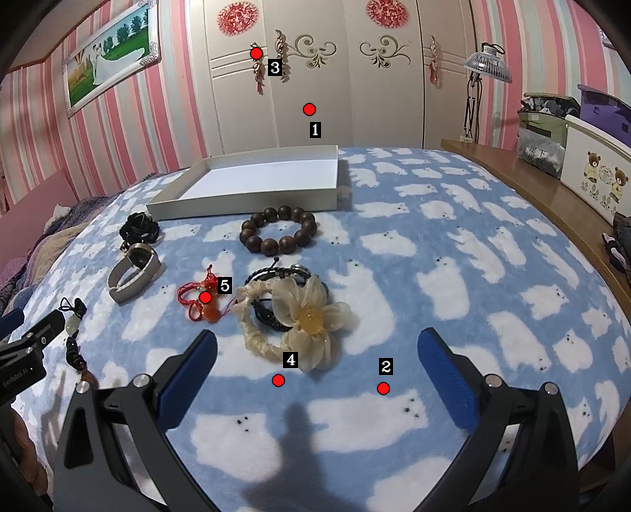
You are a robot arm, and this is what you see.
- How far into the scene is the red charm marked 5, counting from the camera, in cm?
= 20.9
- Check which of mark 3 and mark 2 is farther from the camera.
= mark 3
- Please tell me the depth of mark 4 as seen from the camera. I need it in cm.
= 15.2
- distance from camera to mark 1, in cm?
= 107.4
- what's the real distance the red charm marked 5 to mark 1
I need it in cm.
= 118.1
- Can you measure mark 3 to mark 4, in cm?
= 133.4
